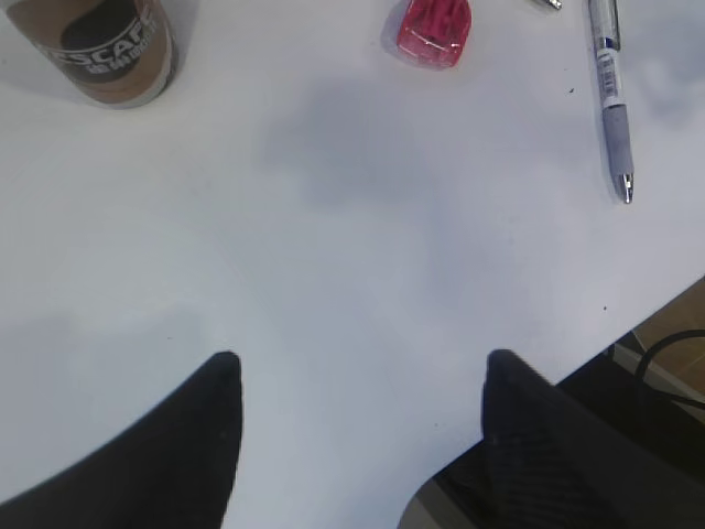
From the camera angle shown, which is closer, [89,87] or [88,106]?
[89,87]

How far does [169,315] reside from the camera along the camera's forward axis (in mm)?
284

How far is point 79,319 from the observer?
28.0cm

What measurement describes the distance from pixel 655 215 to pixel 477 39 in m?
0.14

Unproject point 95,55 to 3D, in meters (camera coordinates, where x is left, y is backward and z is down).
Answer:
(0.110, -0.232, -0.081)

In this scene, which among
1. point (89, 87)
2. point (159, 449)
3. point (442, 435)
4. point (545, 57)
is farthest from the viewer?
point (545, 57)

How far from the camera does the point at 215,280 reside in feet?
0.94

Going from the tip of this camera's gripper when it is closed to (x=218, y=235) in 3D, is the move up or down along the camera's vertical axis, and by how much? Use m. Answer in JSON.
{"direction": "up", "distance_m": 0.038}

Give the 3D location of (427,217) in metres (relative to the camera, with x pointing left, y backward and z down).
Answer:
(-0.041, -0.300, -0.016)

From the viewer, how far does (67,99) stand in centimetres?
29.1

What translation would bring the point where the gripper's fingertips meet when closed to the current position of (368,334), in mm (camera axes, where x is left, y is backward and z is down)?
(-6, -171, 16)

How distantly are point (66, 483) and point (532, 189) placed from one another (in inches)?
11.07

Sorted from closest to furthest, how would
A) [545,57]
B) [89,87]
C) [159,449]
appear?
[159,449] → [89,87] → [545,57]

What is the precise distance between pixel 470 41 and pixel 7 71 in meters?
0.25

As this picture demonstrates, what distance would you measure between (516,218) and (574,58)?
0.10m

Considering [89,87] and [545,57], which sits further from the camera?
[545,57]

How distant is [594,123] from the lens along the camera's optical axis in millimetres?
314

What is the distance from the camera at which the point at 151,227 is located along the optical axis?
28.8 cm

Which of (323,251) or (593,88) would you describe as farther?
(593,88)

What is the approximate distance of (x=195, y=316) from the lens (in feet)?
0.93

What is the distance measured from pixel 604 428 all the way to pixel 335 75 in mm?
256

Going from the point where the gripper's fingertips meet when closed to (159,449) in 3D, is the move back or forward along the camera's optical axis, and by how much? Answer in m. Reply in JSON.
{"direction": "back", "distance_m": 0.041}

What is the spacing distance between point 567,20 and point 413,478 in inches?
10.73

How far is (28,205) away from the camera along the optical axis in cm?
28.4

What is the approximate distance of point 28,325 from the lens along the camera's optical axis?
0.910 feet

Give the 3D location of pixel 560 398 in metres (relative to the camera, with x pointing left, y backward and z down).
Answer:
(-0.036, -0.096, 0.027)

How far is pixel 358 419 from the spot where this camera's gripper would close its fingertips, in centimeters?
17.6
